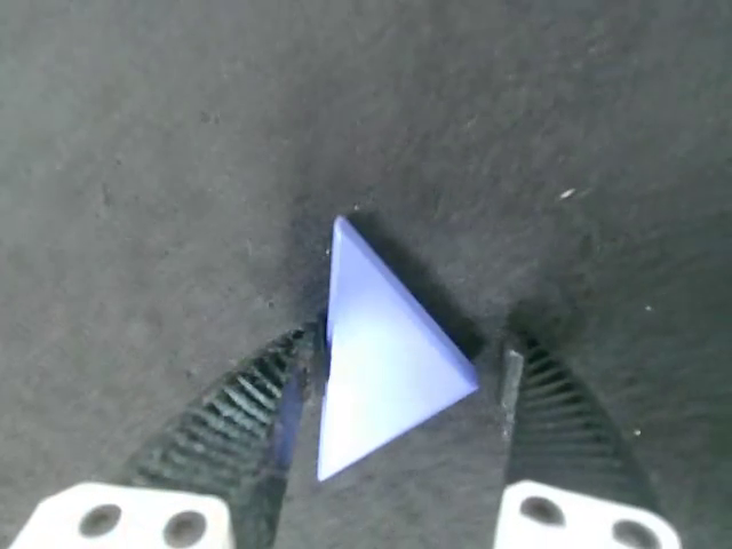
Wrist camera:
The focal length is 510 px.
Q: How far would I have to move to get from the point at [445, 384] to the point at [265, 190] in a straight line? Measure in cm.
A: 6.1
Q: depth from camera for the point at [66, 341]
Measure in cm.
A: 13.5
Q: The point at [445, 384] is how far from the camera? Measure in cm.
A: 12.1
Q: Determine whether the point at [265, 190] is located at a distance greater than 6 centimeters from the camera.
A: yes
